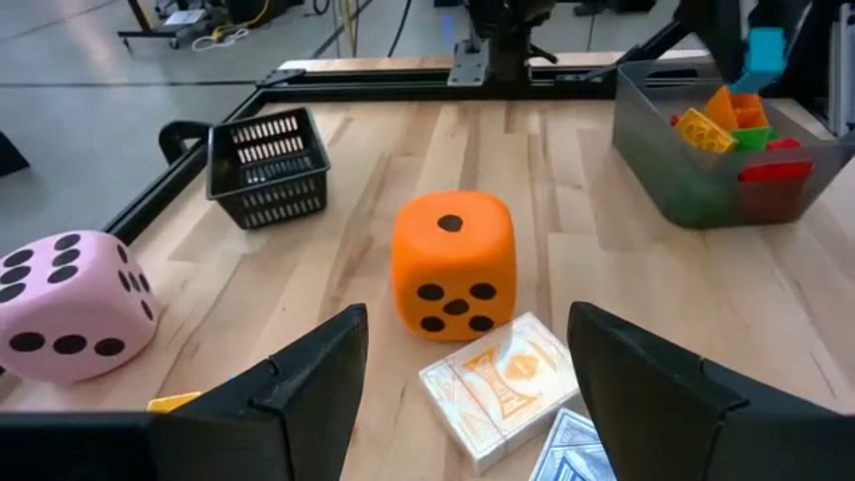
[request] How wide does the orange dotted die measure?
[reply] 78 millimeters
